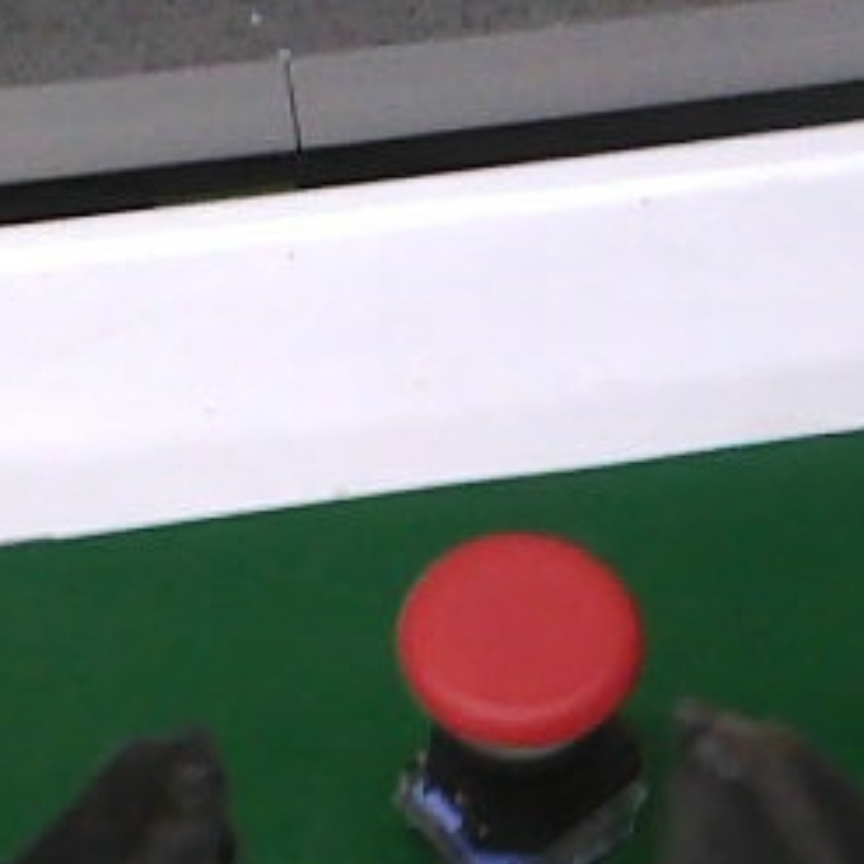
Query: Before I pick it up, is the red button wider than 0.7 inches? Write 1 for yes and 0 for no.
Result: 1
